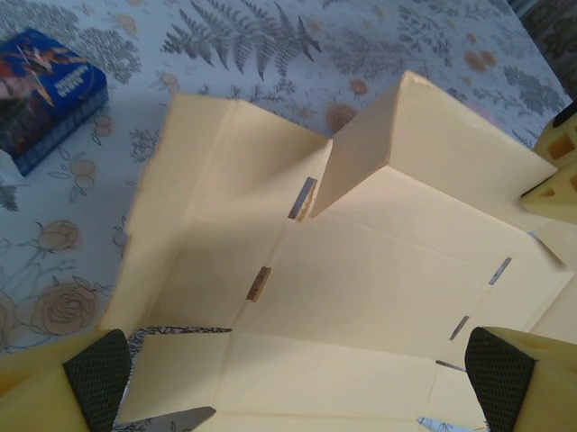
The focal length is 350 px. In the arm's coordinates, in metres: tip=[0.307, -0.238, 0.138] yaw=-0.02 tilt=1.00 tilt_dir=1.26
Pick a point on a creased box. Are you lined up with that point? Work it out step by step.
Creased box: at (352, 305)
Where the gripper would land, going straight down: (220, 369)
Gap right in the image ~ 0.062 m
Gap up in the image ~ 0.031 m
Image right, in the arm's axes = (cos(yaw), sin(yaw)) = (cos(-0.02), sin(-0.02)) = (1.000, -0.020)
Image up, in the arm's axes = (-sin(yaw), cos(yaw)) = (0.020, 1.000)
Move = gap right * image right + gap up * image up = 0.062 * (1.000, -0.020) + 0.031 * (0.020, 1.000) = (0.063, 0.030) m
New position = tip + move = (0.307, -0.238) + (0.063, 0.030) = (0.370, -0.208) m
Distance to move = sqrt(0.063**2 + 0.030**2) = 0.070 m
Lined up (within 0.02 m)? 0.070 >= 0.02, so no
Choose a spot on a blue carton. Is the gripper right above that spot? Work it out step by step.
Blue carton: at (50, 87)
Where the gripper would land, going straight down: (220, 369)
Gap right in the image ~ -0.107 m
Gap up in the image ~ 0.139 m
Image right, in the arm's axes = (cos(yaw), sin(yaw)) = (cos(-0.02), sin(-0.02)) = (1.000, -0.020)
Image up, in the arm's axes = (-sin(yaw), cos(yaw)) = (0.020, 1.000)
Move = gap right * image right + gap up * image up = -0.107 * (1.000, -0.020) + 0.139 * (0.020, 1.000) = (-0.104, 0.141) m
New position = tip + move = (0.307, -0.238) + (-0.104, 0.141) = (0.203, -0.097) m
Distance to move = sqrt((-0.104)**2 + 0.141**2) = 0.175 m
Lined up (within 0.02 m)? 0.175 >= 0.02, so no
